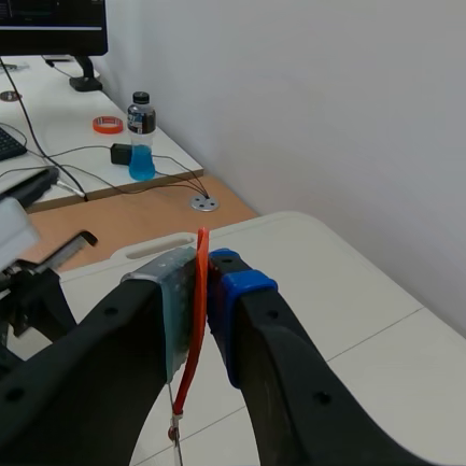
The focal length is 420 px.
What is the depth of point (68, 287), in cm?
52.2
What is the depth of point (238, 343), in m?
0.101
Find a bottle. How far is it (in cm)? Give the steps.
Pixel: (142, 113)
Edge pixels: (141, 92), (141, 180)
Apparent size = 180 - 92 = 88 px
True size ≈ 22.4 cm
Distance from the camera = focal length * true size / apparent size = 420 * 22.4 / 88 = 106.9 cm
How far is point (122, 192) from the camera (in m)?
1.081
